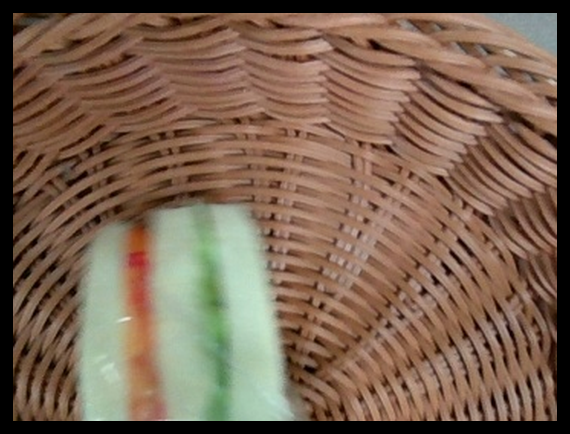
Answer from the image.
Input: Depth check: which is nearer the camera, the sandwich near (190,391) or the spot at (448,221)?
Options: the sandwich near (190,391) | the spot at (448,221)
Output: the sandwich near (190,391)
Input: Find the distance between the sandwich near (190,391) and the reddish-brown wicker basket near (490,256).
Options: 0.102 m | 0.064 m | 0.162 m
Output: 0.102 m
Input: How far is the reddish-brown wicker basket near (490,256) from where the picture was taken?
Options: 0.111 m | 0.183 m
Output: 0.183 m
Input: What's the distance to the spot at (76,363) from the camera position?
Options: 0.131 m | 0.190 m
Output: 0.190 m
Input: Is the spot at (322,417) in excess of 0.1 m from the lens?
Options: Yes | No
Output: Yes
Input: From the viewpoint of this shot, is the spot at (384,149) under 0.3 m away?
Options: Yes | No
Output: Yes
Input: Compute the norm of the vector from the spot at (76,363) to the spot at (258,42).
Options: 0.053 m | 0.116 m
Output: 0.116 m
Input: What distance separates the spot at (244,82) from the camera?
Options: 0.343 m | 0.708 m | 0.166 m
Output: 0.166 m
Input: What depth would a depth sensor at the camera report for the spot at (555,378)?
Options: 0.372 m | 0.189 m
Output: 0.189 m
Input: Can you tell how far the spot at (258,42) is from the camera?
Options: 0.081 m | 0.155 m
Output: 0.155 m
